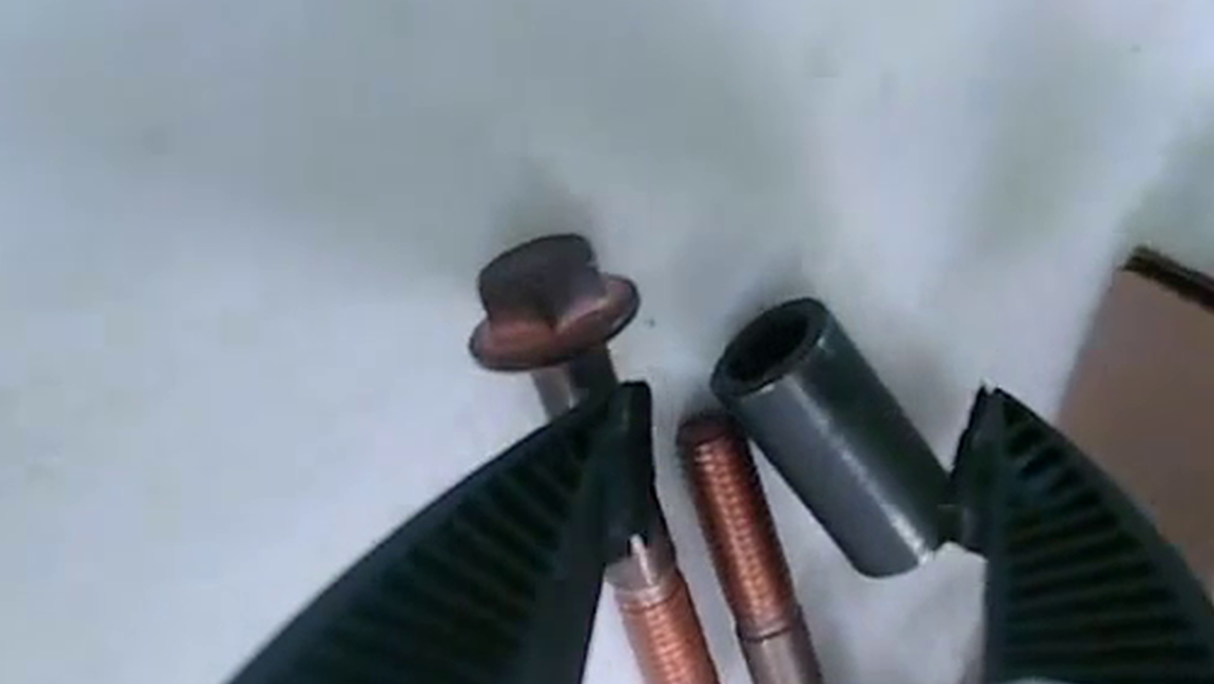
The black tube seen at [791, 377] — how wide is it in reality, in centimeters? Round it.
Approx. 2cm

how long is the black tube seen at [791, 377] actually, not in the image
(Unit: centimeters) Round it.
Approx. 4cm

